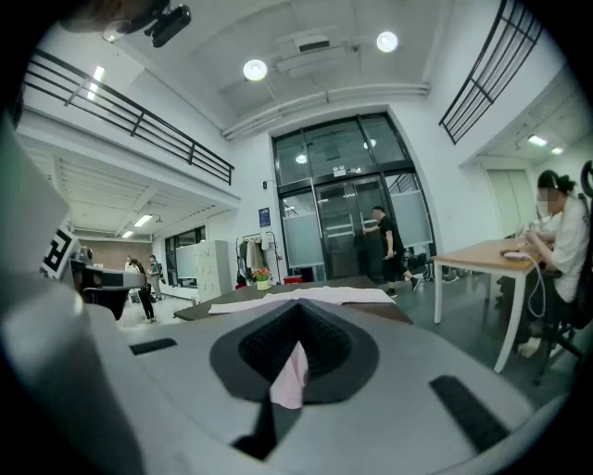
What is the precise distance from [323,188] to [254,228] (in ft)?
6.377

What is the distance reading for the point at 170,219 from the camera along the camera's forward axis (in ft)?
12.486

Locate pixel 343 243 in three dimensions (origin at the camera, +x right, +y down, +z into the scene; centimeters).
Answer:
(99.4, 25.6, 300.6)

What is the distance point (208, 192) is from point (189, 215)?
232.4 cm

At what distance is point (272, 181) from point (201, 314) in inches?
127.31

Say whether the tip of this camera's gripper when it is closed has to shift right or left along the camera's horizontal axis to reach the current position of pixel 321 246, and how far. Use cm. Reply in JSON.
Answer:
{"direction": "right", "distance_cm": 52.6}

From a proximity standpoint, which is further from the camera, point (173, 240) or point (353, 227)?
point (173, 240)

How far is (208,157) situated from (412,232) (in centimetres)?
506.5

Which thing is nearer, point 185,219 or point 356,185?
point 356,185

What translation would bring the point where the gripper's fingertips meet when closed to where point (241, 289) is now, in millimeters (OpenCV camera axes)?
(-527, 488, 1088)

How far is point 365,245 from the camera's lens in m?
2.863

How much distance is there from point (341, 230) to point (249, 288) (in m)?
2.382

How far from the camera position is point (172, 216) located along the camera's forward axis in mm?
3647

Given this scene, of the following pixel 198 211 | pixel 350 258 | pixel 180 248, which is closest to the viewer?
pixel 350 258

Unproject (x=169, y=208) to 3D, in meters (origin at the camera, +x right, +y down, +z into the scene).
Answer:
(-3.601, -0.659, 3.031)

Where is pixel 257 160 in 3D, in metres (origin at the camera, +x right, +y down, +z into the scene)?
(-1.134, -1.946, 3.502)

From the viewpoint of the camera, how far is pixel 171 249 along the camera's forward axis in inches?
193.26

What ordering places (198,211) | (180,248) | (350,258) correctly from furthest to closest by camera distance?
(180,248), (198,211), (350,258)

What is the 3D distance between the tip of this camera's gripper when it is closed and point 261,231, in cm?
301.0

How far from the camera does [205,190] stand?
2.476 m

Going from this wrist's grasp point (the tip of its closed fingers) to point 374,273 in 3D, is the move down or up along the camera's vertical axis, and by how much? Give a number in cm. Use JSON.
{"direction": "down", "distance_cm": 84.7}

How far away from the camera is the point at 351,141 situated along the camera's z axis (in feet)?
10.461

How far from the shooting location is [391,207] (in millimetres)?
2718

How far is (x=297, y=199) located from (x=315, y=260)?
1.542 meters

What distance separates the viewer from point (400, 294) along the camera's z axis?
6.613 feet

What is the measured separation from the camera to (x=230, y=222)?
3.591m

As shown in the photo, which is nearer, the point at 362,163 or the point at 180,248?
the point at 362,163
